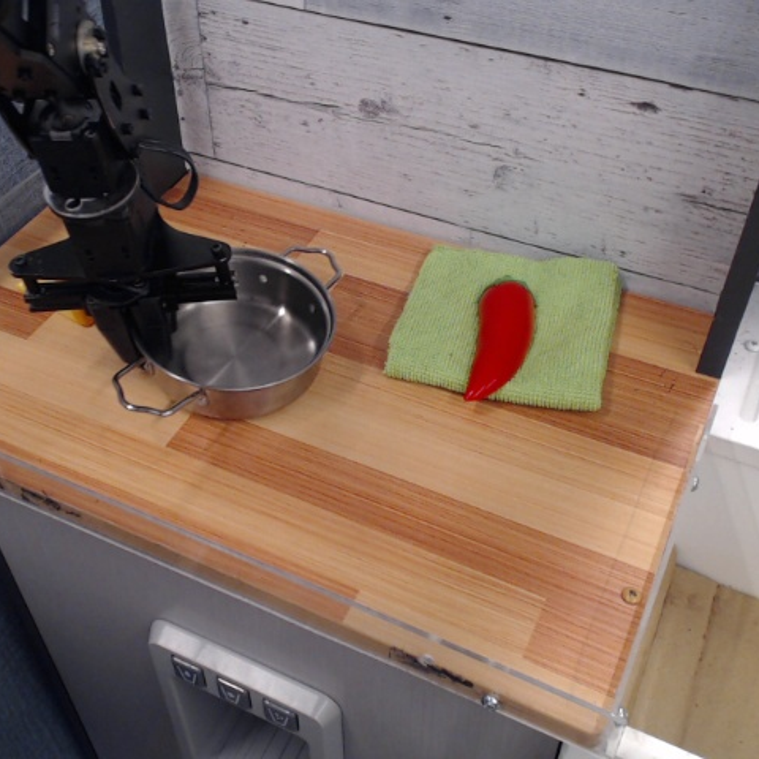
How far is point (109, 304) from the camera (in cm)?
45.2
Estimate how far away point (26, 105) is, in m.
0.39
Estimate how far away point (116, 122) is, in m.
0.38
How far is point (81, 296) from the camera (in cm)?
45.2
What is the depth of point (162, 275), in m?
0.45
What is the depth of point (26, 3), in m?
0.31
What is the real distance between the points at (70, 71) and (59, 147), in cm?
4.9
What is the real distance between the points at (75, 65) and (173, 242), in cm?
11.9
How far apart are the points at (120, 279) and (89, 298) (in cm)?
2.4
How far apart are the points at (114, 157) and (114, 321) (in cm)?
9.0
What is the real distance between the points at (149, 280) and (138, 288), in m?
0.01
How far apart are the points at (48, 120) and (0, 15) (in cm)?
10.6
